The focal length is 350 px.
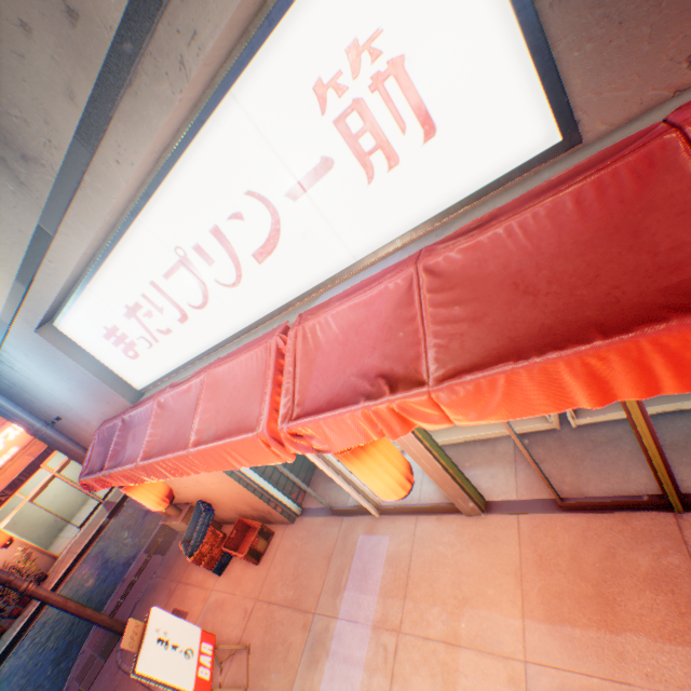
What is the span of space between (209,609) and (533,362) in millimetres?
7936

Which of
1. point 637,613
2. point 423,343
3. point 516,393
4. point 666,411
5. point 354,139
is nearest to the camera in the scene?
point 516,393

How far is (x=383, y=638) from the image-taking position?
4.34 meters

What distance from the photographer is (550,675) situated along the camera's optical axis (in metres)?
3.22

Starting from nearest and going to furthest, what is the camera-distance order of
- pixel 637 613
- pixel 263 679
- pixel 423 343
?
pixel 423 343 → pixel 637 613 → pixel 263 679

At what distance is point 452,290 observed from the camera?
199 centimetres

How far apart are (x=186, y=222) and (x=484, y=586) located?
5.06 metres

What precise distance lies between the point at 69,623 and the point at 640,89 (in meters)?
15.8

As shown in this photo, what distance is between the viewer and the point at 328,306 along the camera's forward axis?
275 cm

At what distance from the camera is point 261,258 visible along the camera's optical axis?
3.05m

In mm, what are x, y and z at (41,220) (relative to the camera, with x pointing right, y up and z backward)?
(-2849, 1169, -3238)

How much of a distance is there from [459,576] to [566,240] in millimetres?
4311

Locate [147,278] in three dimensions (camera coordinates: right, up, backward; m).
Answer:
(-2.11, 0.72, -3.68)

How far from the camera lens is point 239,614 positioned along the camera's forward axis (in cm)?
608

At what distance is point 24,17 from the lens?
2.09 meters

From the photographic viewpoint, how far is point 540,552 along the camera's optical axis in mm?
3965

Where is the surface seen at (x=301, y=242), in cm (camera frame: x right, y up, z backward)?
(-36, 84, -282)

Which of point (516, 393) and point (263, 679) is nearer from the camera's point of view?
point (516, 393)

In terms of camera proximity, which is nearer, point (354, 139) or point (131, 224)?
point (354, 139)

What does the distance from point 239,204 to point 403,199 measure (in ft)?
4.31

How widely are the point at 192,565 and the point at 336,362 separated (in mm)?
8150

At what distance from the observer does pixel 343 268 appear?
287 cm

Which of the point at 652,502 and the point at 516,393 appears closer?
the point at 516,393
